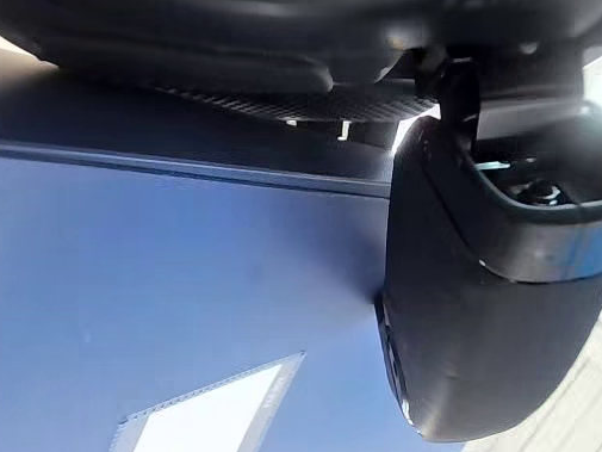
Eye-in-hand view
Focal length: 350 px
A string stretched from the point at 260,432 to the point at 172,379 would measure 57 mm.
From the camera's viewpoint, the closer of the point at 254,450 and the point at 289,313 is the point at 289,313.
Relative to the camera, the point at 260,432 is deeper than the point at 172,379 by 40 mm.
